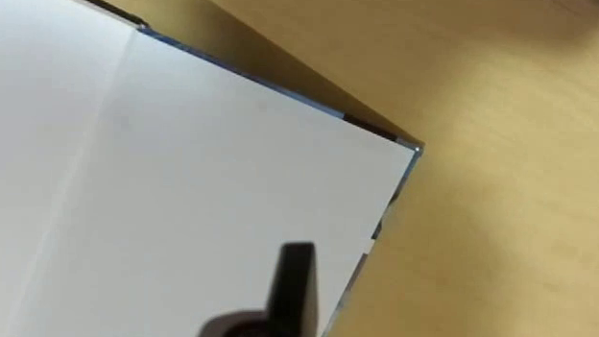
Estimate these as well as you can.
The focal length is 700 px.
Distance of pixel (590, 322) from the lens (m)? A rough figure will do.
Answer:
0.52 m
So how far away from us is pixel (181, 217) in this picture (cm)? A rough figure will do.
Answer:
42 cm
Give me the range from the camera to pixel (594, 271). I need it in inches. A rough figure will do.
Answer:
20 in
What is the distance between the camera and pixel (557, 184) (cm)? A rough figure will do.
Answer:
48 cm
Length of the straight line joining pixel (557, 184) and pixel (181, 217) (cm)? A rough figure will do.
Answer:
26 cm
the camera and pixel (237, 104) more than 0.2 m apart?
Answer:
yep
